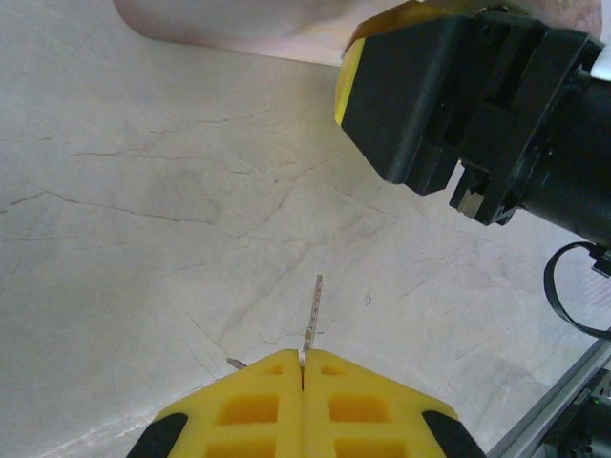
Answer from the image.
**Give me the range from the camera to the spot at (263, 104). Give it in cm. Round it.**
about 17 cm

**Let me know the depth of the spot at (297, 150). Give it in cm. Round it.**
about 19 cm

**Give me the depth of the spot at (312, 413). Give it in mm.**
about 64 mm

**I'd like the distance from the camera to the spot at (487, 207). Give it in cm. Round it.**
about 12 cm

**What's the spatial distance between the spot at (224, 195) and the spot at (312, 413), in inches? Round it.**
about 4 in

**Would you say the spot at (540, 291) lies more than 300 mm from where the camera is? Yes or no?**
yes

